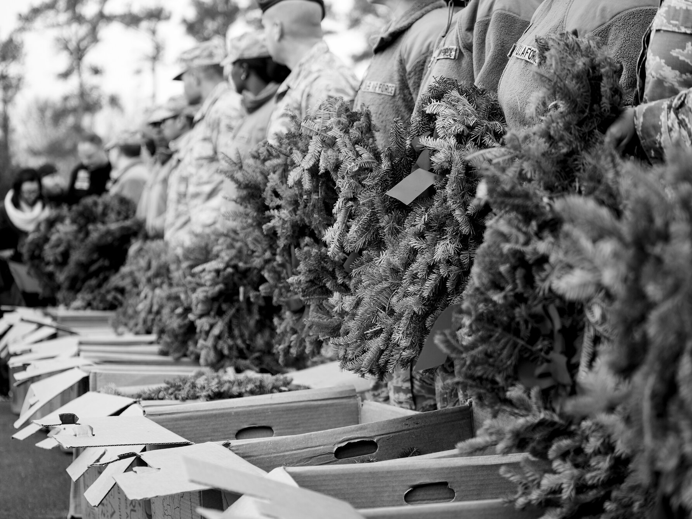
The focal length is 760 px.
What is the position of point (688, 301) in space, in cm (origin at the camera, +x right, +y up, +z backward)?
(43, -5, -95)

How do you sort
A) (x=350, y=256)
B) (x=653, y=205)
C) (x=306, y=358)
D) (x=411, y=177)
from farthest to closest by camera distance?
(x=306, y=358)
(x=350, y=256)
(x=411, y=177)
(x=653, y=205)

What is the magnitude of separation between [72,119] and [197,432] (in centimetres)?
2499

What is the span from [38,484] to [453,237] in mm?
3104

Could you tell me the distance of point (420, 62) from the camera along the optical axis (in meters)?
2.77

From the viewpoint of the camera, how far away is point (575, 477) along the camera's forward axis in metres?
1.29

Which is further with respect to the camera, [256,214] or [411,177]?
[256,214]

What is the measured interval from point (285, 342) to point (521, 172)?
154 centimetres

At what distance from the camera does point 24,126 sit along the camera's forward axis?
29.1 m

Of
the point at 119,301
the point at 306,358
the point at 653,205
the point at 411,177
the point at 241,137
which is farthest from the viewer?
the point at 119,301

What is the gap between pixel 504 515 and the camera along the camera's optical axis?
140 centimetres

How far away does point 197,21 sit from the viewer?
703 inches

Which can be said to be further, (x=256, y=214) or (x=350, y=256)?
(x=256, y=214)

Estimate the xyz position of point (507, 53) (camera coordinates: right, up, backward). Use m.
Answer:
(0.49, 0.62, -2.30)

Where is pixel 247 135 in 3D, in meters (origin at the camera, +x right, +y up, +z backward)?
(-0.53, 0.67, -4.09)

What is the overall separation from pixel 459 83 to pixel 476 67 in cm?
27

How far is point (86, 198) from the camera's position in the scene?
6.21 metres

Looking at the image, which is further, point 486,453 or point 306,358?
point 306,358

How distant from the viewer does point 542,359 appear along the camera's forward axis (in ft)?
4.46

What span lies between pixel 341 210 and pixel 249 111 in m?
2.19

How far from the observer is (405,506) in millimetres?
1360

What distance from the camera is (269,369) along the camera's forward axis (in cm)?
337

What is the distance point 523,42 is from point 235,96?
296cm
